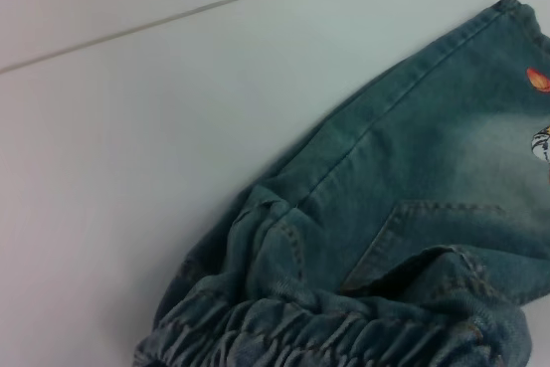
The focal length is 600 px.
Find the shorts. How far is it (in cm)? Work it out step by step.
Location: (438, 219)
Edge pixels: (282, 156), (527, 303)
Size in the image = sqrt((527 - 282)^2 + (303 - 156)^2) = 286 px
Actual size ≈ 17.6 cm
Distance = focal length * actual size / size in the image = 600 * 17.6 / 286 = 36.9 cm
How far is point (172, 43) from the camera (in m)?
0.426
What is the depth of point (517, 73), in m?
0.513
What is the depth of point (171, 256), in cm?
33.5
